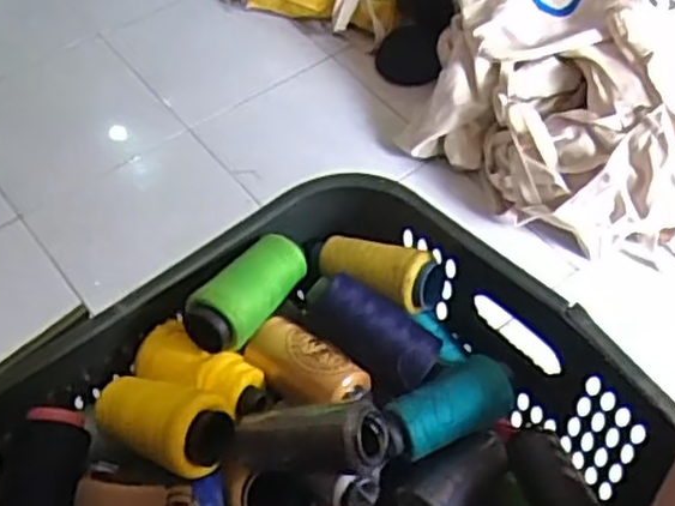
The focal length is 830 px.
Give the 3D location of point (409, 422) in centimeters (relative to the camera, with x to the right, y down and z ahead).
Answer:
(5.5, 12.9, 62.9)

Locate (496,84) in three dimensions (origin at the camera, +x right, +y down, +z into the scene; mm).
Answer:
(317, -335, 1631)

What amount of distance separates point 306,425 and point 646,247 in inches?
47.59

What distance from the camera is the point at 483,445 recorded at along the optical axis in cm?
66.3

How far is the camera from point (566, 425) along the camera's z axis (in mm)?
656

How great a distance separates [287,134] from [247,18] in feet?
1.07

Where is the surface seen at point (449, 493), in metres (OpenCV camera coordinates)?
(0.083, 0.179, 0.613)

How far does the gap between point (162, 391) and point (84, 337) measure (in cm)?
7.5

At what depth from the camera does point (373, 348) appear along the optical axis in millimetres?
651

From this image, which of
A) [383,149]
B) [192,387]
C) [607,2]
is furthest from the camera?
[383,149]

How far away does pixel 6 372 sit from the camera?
626mm

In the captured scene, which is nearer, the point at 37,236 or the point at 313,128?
the point at 37,236

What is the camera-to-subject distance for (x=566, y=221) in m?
1.56

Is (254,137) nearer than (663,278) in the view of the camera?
No

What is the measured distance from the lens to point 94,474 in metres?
0.58

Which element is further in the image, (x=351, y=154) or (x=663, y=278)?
(x=351, y=154)

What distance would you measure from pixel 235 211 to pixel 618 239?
79.8cm

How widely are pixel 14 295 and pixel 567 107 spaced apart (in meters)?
1.12

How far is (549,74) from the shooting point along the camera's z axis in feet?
5.22

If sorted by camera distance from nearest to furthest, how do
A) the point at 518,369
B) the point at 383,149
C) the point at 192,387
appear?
the point at 192,387, the point at 518,369, the point at 383,149

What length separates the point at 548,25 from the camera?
5.198 ft

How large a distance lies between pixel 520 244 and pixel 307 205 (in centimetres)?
101.8

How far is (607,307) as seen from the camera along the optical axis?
65.89 inches
